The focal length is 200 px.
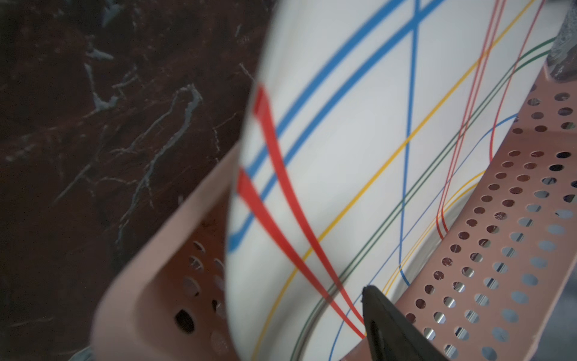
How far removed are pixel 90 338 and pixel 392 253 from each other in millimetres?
189

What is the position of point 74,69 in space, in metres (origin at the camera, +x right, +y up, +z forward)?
(-0.104, 0.051, 0.099)

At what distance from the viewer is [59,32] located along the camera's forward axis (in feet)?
0.31

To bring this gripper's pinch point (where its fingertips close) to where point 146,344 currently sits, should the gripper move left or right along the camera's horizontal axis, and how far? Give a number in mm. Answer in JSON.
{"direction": "left", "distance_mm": 47}

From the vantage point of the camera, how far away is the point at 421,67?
0.06 metres

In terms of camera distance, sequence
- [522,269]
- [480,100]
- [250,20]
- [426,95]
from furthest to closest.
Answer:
[522,269] > [250,20] > [480,100] > [426,95]

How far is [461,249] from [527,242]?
0.04m

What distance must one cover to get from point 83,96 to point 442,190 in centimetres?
22.3

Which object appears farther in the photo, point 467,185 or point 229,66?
point 467,185

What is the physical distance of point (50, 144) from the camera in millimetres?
98

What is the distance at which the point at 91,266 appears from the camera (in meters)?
0.11

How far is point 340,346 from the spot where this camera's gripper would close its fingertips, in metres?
0.08

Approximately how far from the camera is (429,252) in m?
0.18

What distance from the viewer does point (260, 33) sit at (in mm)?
128

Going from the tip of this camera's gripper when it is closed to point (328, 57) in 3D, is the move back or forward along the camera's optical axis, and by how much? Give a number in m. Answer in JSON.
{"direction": "back", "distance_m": 0.051}

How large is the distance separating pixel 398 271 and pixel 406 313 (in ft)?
0.12

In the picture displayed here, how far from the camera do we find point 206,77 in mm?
120

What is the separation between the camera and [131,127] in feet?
0.36

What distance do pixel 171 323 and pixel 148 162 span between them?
79 mm

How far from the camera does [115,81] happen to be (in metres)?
0.10

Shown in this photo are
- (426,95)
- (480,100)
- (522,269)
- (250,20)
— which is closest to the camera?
(426,95)

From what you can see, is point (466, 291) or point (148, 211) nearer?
point (148, 211)

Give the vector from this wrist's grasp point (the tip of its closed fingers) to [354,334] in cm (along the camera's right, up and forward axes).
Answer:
(4.8, -5.3, 5.0)

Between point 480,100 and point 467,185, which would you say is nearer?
point 480,100

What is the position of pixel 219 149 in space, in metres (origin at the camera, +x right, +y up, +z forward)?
(-0.043, 0.018, 0.126)

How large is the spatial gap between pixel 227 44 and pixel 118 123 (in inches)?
2.90

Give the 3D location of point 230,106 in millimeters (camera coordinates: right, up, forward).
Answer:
(-36, 43, 126)
